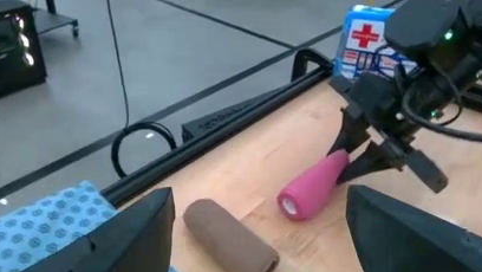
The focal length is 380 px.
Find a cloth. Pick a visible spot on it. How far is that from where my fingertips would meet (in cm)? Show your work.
Where the fingertips would meet: pixel (261, 198), depth: about 11.0 cm
Cloth: pixel (242, 253), depth: about 36.7 cm
Ahead = object depth - fingertip depth = 36.7 - 11.0 = 25.7 cm
Right of the fingertips: about 0.6 cm
Down from the fingertips: about 9.8 cm
Total distance = sqrt(ahead^2 + right^2 + down^2) = sqrt(25.7^2 + 0.6^2 + 9.8^2) = 27.5 cm
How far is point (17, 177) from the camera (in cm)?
173.7
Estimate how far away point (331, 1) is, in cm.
412.6
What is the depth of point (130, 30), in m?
3.249
